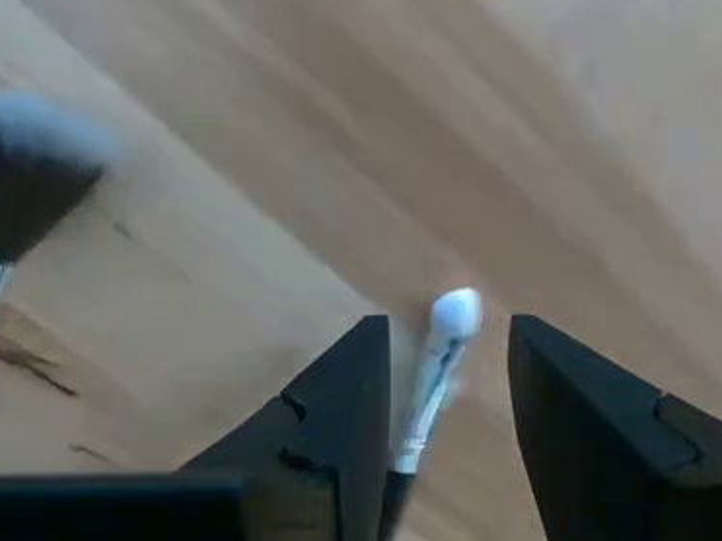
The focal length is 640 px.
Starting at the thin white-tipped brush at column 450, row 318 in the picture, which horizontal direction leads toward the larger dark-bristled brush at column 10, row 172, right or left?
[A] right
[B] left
B
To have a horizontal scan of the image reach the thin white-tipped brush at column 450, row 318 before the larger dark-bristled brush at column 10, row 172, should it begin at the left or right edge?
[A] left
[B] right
B
